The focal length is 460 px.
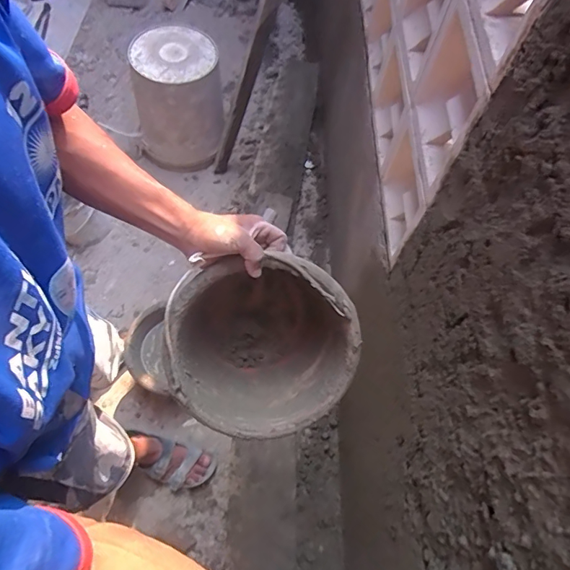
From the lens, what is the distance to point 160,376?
1.200 m

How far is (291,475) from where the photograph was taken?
3.968ft

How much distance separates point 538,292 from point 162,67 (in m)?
1.243

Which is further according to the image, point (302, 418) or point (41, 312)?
point (302, 418)

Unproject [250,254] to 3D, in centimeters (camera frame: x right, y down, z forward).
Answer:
(-3.9, -3.4, 51.0)

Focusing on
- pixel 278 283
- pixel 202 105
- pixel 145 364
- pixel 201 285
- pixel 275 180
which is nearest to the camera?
pixel 201 285

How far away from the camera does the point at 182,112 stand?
4.755 ft

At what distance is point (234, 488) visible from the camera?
119.1 centimetres

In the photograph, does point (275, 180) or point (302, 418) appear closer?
point (302, 418)

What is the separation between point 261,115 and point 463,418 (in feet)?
4.762

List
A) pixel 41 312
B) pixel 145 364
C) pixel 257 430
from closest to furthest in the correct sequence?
pixel 41 312, pixel 257 430, pixel 145 364

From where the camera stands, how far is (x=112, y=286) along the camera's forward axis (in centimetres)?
141.1

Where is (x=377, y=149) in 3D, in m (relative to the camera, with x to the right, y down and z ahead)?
(0.188, -0.275, 0.930)

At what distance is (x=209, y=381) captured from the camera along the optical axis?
0.644 m

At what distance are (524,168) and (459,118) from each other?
7.71 inches

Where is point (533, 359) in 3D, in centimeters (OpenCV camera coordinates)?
(21.5, 6.5, 39.6)

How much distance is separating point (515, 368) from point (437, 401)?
19.1cm

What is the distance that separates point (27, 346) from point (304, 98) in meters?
1.601

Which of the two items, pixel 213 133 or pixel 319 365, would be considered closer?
pixel 319 365

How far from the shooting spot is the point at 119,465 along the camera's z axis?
71.4cm

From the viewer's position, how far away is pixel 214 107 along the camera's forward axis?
146.0 cm

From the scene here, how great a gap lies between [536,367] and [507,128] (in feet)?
0.759

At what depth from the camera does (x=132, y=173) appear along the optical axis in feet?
1.639
